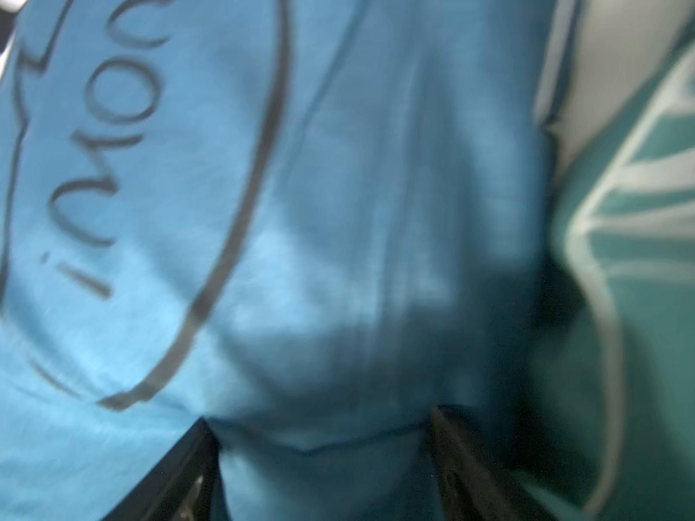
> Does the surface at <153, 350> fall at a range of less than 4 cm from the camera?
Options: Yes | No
No
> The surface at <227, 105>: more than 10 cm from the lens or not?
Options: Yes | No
No
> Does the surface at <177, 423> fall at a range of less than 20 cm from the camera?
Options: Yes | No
Yes
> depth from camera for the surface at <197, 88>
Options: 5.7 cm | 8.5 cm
8.5 cm
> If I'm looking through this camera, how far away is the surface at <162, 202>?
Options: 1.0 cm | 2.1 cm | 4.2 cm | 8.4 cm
8.4 cm
